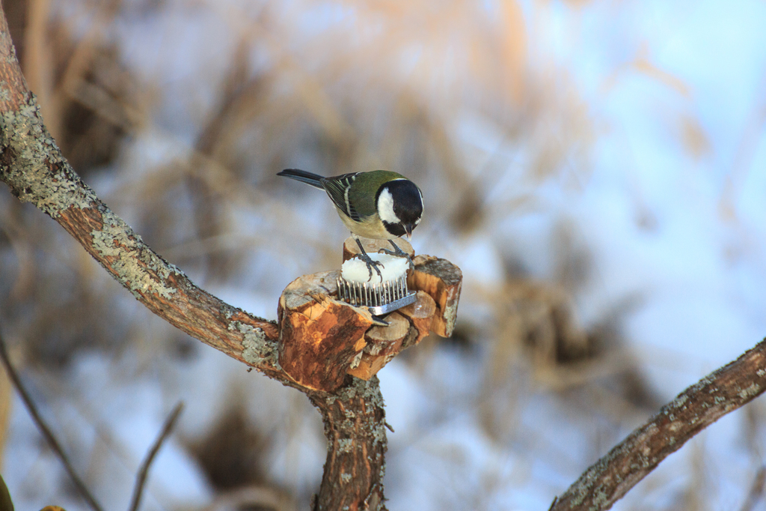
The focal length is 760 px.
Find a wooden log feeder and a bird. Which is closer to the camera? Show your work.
Wooden log feeder: at (354, 328), depth ~ 48.1 cm
Bird: at (370, 205), depth ~ 64.0 cm
Depths: 48.1 < 64.0
Answer: wooden log feeder
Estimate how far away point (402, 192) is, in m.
0.603
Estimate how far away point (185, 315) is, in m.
0.493
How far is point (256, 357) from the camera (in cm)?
50.5
